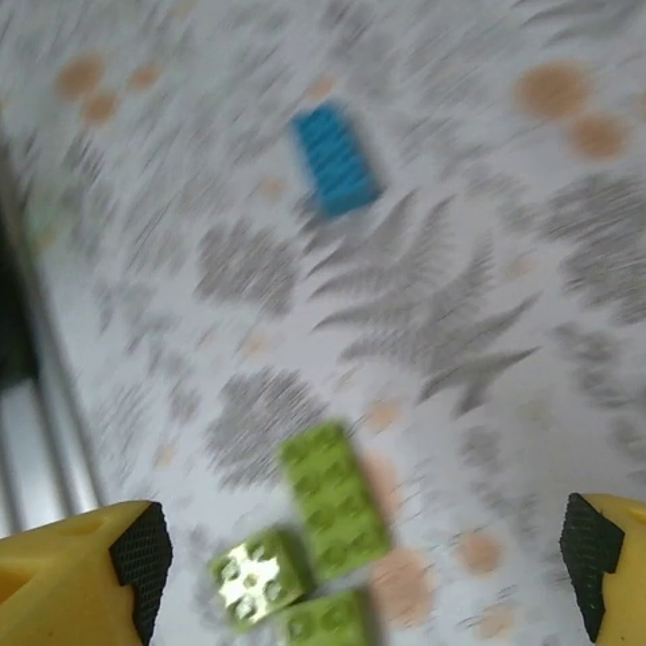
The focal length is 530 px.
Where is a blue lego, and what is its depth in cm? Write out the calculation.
Pixel: (347, 187)
Endpoints: (308, 169), (360, 148)
Span in pixels = √((360 − 308)² + (169 − 148)²) = 56 px
Actual span ≈ 3.1 cm
Depth = focal length × actual span ÷ span in pixels = 530 × 3.1 ÷ 56 = 29.3 cm
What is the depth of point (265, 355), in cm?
27.6
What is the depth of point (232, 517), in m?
0.250
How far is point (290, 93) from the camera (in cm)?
33.8
